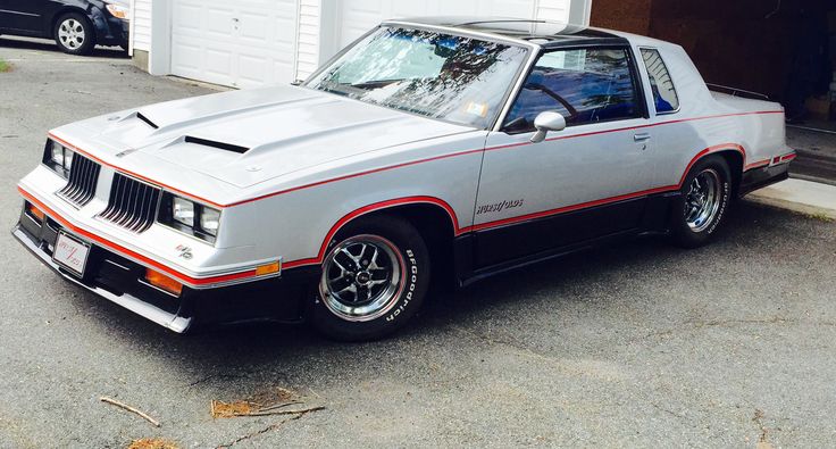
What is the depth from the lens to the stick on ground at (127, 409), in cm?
409.0
